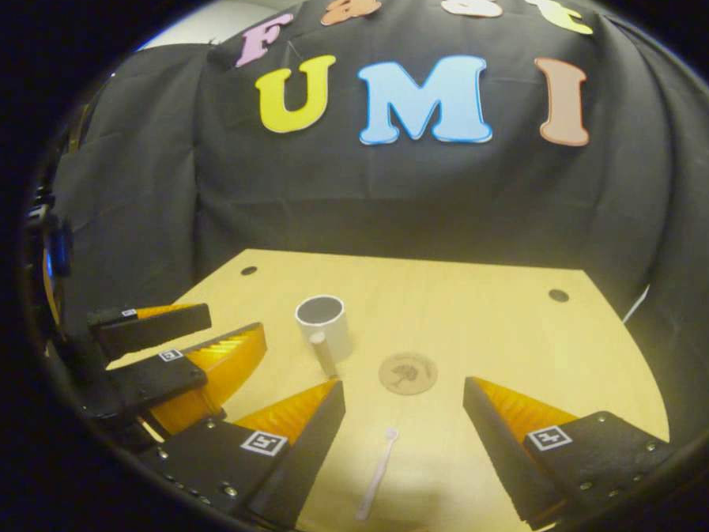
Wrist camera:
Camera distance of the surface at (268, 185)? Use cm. 85.1 cm
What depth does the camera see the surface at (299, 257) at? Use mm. 828 mm
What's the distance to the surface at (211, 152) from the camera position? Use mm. 870 mm
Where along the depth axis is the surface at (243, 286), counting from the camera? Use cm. 66.7 cm
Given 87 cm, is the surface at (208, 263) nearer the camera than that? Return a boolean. false
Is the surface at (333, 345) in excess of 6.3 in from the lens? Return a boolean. true
